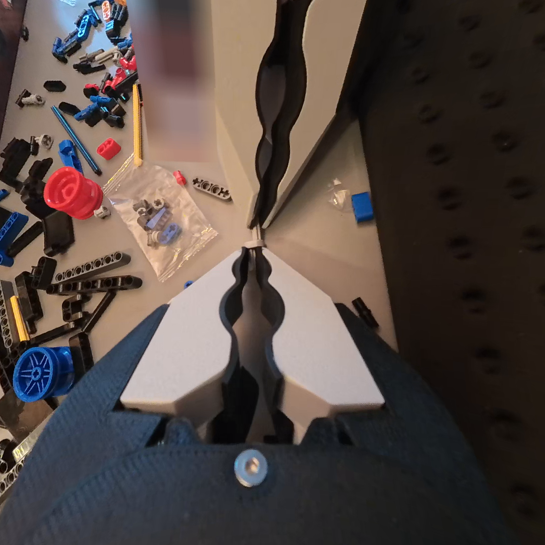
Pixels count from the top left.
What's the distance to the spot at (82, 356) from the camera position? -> The spot at (82, 356) sits about 15.6 cm away.
